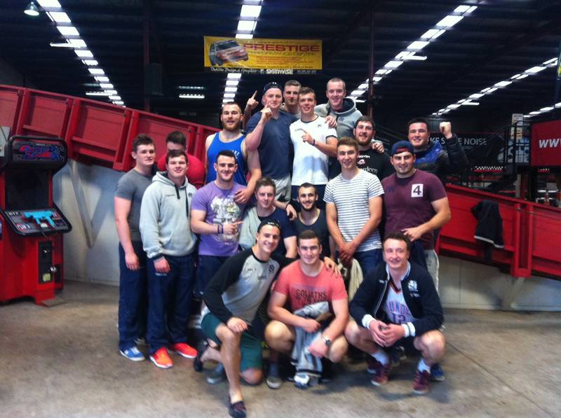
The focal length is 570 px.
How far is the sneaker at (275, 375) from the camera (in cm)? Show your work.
Edges: (274, 362), (274, 389)
Physical size across the line of sight ≈ 20.7 cm
Size in the image = 389 - 362 = 27 px
Distance from the camera = focal length · physical size / size in the image = 570 · 20.7 / 27 = 437.0 cm
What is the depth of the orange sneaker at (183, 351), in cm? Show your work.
Edges: (173, 344), (195, 357)
Physical size across the line of sight ≈ 23.1 cm
Size in the image = √((195 - 173)² + (357 - 344)²) = 26 px
Distance from the camera = focal length · physical size / size in the image = 570 · 23.1 / 26 = 506.4 cm
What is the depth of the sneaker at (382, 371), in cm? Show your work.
Edges: (380, 362), (377, 386)
Physical size across the line of sight ≈ 18.2 cm
Size in the image = √((380 - 377)² + (386 - 362)²) = 24 px
Distance from the camera = focal length · physical size / size in the image = 570 · 18.2 / 24 = 432.2 cm
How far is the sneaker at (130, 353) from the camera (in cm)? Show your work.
Edges: (119, 353), (143, 353)
Physical size across the line of sight ≈ 20.3 cm
Size in the image = 143 - 119 = 24 px
Distance from the camera = focal length · physical size / size in the image = 570 · 20.3 / 24 = 482.1 cm
